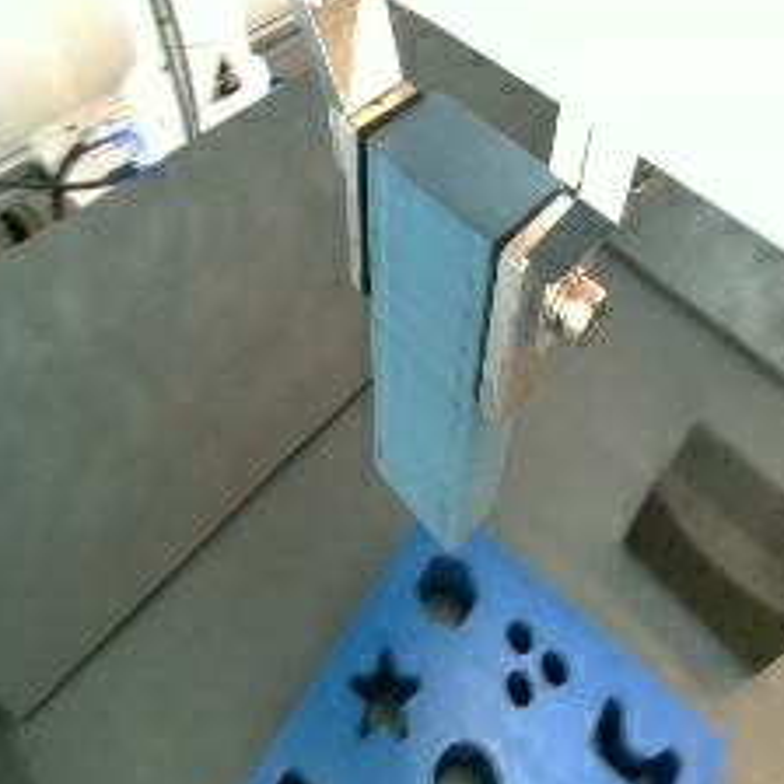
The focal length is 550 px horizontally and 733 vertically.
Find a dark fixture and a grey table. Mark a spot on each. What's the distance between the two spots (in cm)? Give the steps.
Dark fixture: pixel (729, 537), depth ≈ 45.0 cm
Grey table: pixel (180, 421), depth ≈ 42.5 cm
Difference in the image plane ≈ 44.9 cm
Depth difference = 45.0 − 42.5 = 2.5 cm
Distance = √(difference in the image plane² + depth difference²) = √(44.9² + 2.5²) = 45.0 cm
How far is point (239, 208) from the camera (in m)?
0.439
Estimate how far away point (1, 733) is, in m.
0.367
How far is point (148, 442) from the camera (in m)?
0.413
